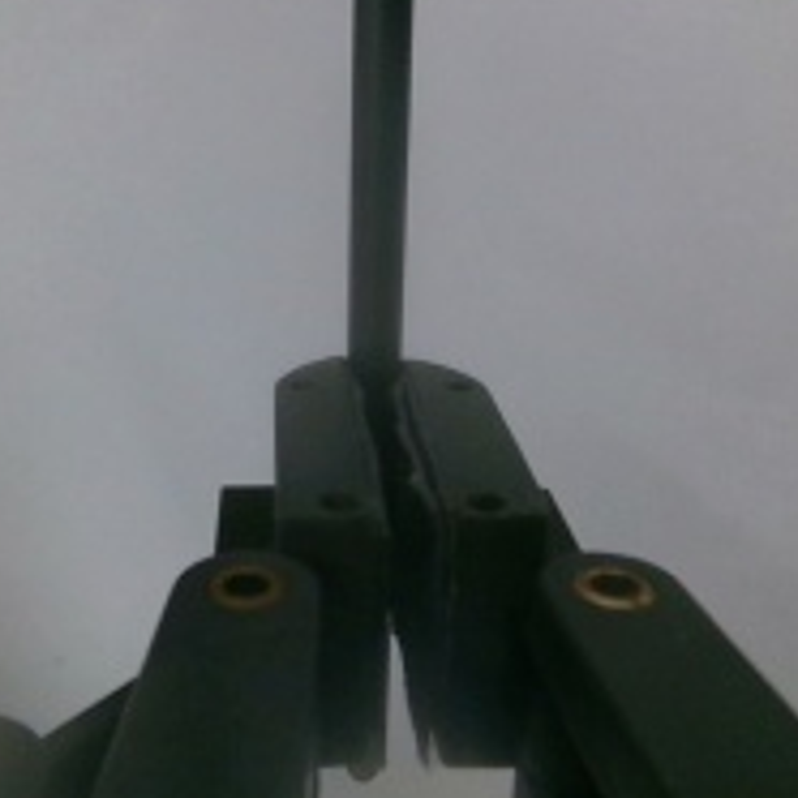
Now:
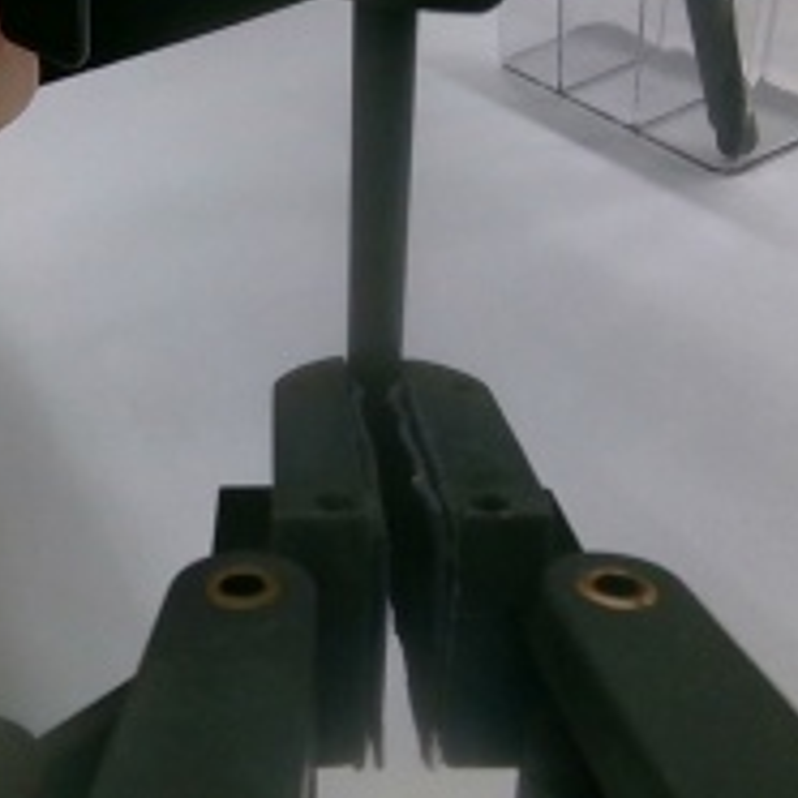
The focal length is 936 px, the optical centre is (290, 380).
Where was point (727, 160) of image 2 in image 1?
out of view
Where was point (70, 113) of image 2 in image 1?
out of view
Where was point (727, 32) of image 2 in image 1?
out of view
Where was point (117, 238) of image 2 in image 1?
out of view
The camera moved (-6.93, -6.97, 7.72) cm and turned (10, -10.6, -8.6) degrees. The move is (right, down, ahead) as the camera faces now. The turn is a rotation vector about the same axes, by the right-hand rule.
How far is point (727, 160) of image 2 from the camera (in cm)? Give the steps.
Match in image 1: out of view, so can't triangulate
Depth by eye ≈ 30.4 cm
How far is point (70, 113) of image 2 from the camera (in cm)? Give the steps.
Match in image 1: out of view, so can't triangulate
Depth by eye ≈ 43.8 cm
